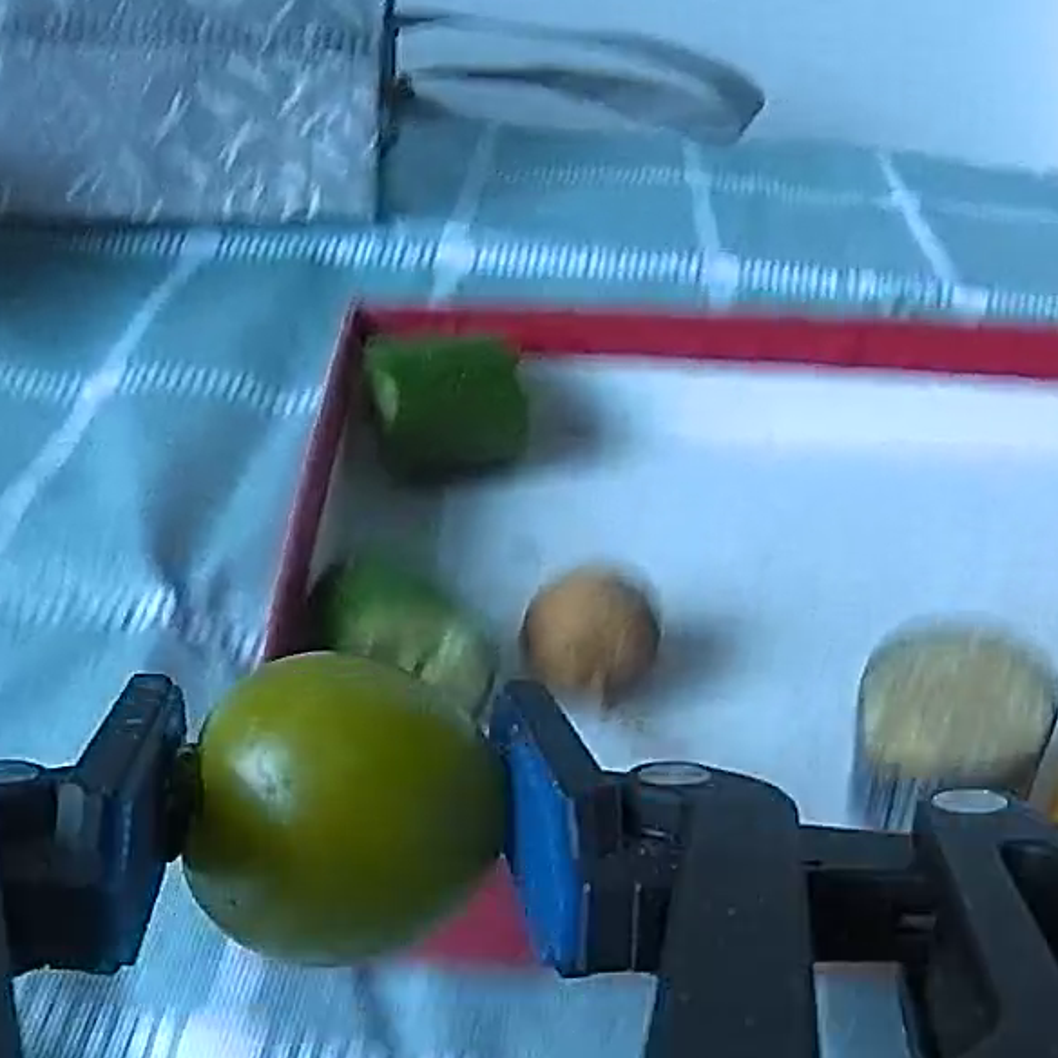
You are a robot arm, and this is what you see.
the spot where the red box near (894,336) is: what camera-relative move (left/right, up/down, forward/back) gets the brown longan near (591,633) there? Give it in centimeters. Positive means left and down and forward. Answer: -10.3, -6.0, +9.7
Looking at the grey patterned bag near (96,67), would the green tomato near (345,801) have to come closer to the camera or go farther from it to end up there? Answer: farther
Consider the green tomato near (345,801). Is the grey patterned bag near (96,67) to its right or its left in the image? Answer: left
Which vertical direction in the frame gets the red box near (894,336) over to the green tomato near (345,801)? Answer: down
If you start at the green tomato near (345,801) and move toward the grey patterned bag near (96,67) in the picture, do you go down or up? Answer: up
Looking at this image, is the brown longan narrow enough for a gripper whose fingers open to 1 cm? Yes or no? Answer: no
